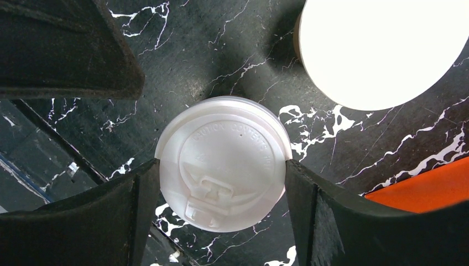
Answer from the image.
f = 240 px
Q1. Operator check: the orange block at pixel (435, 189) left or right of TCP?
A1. Hmm, right.

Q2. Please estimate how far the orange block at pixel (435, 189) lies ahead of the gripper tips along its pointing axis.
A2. Approximately 2.1 cm.

